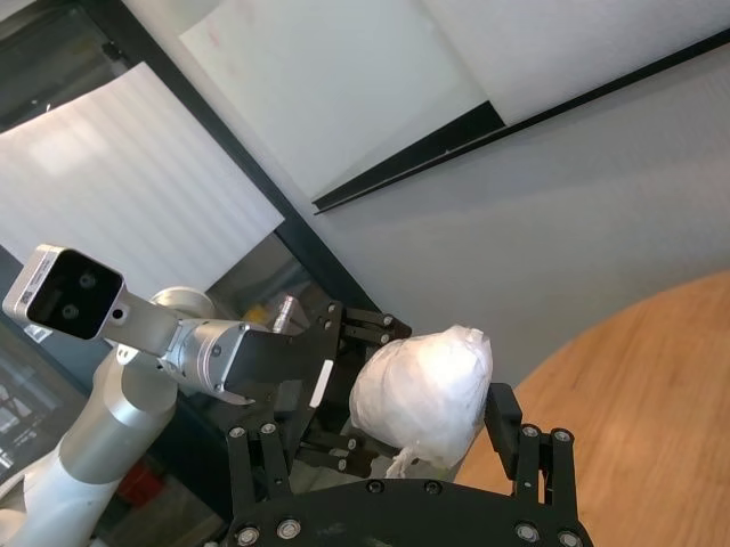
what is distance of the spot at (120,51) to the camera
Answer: about 2047 mm
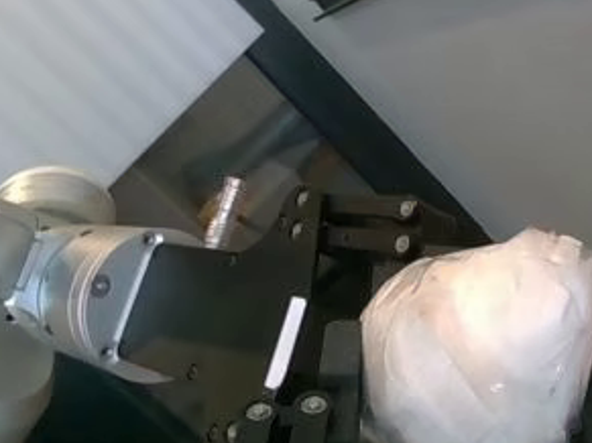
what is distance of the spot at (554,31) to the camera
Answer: about 1037 mm
